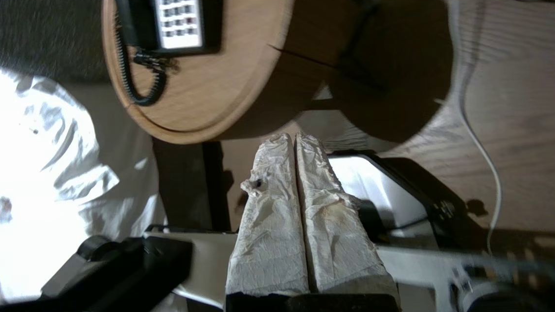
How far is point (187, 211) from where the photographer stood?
1.059 metres

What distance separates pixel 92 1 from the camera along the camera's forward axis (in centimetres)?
80.8

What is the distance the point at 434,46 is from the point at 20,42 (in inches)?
38.58

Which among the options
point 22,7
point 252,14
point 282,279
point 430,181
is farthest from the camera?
point 430,181

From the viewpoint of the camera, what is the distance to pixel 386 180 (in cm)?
65.9

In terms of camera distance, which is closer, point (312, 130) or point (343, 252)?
point (343, 252)

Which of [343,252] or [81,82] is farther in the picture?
[81,82]

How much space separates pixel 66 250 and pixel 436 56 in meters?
1.062

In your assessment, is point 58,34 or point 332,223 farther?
point 58,34

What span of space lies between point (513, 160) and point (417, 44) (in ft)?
1.203

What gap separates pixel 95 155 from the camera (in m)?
0.790

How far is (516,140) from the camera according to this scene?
2.436 ft

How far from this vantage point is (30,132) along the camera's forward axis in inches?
28.97

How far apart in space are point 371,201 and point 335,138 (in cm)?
35.9

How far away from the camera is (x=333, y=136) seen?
1013mm

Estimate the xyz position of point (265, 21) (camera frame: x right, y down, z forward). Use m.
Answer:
(-0.015, -0.160, 0.375)

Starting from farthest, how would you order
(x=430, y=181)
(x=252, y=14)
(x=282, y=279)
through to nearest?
(x=430, y=181) → (x=252, y=14) → (x=282, y=279)

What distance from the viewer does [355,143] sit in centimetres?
97.4

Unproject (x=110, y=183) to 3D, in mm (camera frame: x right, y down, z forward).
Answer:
(-429, 69, 782)

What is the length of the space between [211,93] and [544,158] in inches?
29.54

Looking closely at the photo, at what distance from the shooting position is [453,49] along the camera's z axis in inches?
31.08

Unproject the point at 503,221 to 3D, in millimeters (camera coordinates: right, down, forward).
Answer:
(553, 161, 781)

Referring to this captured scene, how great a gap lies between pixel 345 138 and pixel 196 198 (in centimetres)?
55.1
